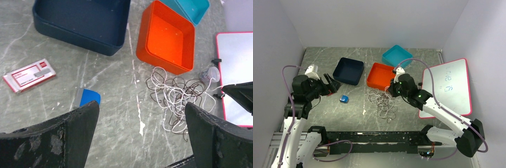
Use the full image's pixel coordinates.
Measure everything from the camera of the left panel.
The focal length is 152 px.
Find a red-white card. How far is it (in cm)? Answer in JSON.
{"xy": [29, 75], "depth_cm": 28.5}
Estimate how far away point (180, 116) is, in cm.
50.4
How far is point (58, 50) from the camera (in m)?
0.333
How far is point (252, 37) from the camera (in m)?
0.668
